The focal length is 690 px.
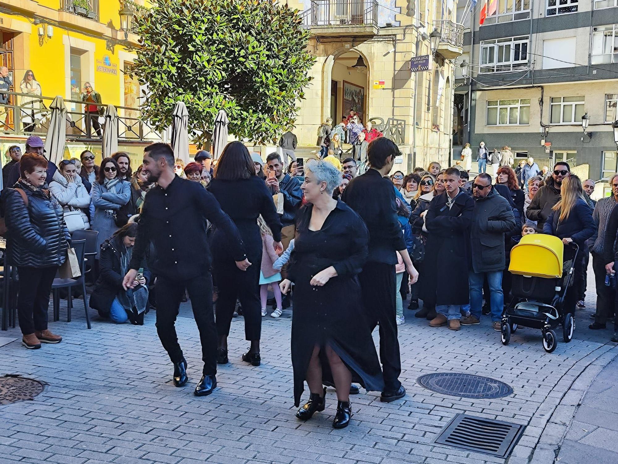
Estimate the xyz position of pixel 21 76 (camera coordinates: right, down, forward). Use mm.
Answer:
(-8507, -4589, 20297)

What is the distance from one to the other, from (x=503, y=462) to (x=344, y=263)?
1.71 metres

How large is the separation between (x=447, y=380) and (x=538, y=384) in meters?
0.83

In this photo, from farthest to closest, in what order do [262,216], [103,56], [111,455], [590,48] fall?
[590,48]
[103,56]
[262,216]
[111,455]

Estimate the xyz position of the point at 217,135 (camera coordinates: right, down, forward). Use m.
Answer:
(-1.82, -1.93, 13.74)

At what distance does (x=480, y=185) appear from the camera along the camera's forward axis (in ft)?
28.2

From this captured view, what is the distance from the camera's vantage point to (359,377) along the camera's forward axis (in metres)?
5.02

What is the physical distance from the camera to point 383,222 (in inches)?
219

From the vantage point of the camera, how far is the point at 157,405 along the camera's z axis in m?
5.42

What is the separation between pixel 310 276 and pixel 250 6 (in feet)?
39.0

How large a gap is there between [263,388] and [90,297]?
347 centimetres

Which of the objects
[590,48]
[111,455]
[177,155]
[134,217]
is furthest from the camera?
[590,48]

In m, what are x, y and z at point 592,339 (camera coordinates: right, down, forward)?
(3.42, 1.30, 8.27)

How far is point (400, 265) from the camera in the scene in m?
8.35

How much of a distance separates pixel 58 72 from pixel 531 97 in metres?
30.4

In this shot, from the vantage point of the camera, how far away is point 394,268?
5.66 m

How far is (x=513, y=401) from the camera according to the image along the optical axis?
5840 millimetres

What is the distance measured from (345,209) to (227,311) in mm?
1976

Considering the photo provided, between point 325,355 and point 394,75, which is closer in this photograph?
point 325,355

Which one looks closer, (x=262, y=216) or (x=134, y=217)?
(x=262, y=216)

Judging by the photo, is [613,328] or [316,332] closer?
[316,332]

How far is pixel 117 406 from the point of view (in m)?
5.37

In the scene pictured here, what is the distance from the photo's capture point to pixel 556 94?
137 ft
